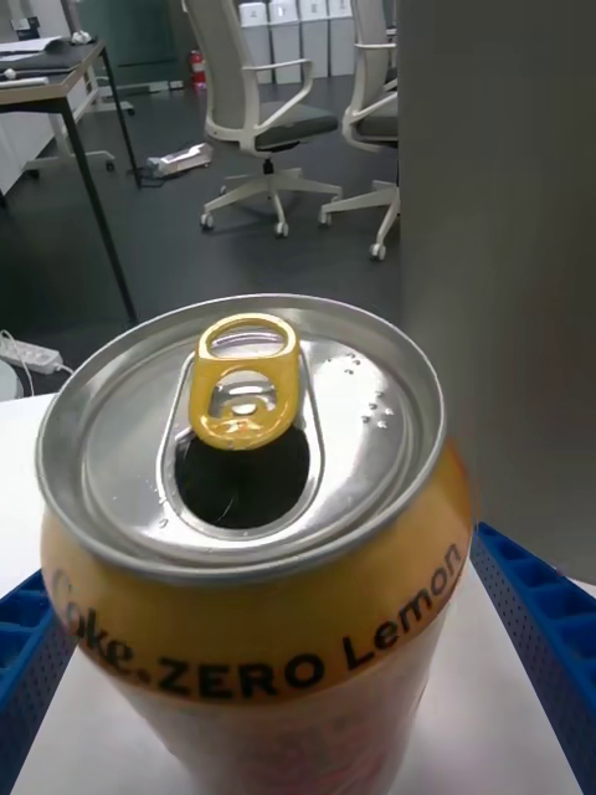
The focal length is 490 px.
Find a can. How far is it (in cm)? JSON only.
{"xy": [278, 544], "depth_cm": 5.4}
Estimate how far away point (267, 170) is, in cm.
227.4
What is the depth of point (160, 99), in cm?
442.6
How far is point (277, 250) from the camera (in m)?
2.032
